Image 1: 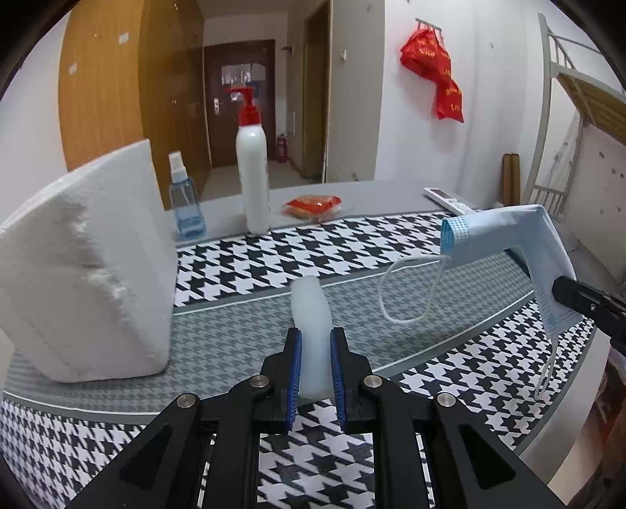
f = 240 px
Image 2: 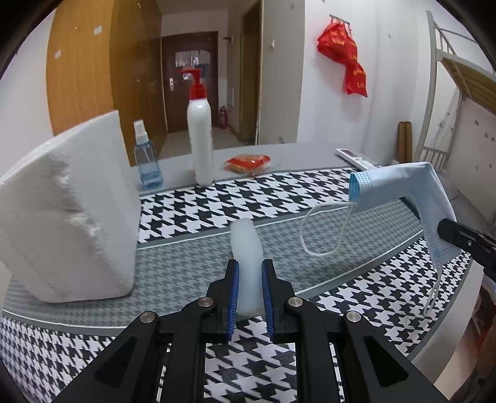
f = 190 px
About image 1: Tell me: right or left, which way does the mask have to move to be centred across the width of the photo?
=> Left
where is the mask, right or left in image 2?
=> Right
